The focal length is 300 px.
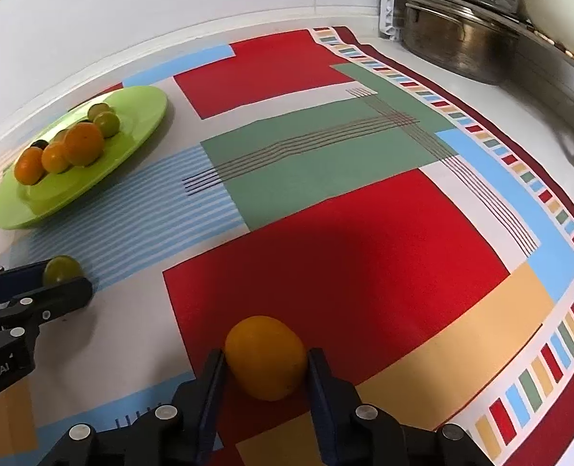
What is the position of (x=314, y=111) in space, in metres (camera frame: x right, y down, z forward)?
(0.026, -0.111, 0.251)

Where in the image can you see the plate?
[136,115]

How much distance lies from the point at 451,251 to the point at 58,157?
0.322 m

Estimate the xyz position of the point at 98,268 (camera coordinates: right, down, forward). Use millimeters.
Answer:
(-118, 19, 158)

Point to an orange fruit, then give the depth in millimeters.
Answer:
[265,357], 99 millimeters

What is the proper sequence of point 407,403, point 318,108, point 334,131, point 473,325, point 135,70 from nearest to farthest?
point 407,403 < point 473,325 < point 334,131 < point 318,108 < point 135,70

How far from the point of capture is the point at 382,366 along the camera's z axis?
0.119 m

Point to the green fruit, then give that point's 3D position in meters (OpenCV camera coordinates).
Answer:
(59,270), at (-0.130, 0.017, 0.132)

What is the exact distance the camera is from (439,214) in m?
0.174

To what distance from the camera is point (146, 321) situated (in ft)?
0.447

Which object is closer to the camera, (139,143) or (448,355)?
(448,355)

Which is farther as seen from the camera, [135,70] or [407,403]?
[135,70]

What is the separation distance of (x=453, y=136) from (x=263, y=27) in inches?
12.28

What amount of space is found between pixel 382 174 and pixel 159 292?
162 millimetres

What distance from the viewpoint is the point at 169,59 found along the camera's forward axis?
0.338 m

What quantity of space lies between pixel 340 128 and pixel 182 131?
13.6 centimetres

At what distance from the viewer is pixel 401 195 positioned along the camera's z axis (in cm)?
18.4

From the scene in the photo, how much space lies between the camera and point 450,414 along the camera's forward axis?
102 millimetres

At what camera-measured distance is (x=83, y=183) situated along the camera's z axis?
20.0cm

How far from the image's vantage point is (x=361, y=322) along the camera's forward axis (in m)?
0.133
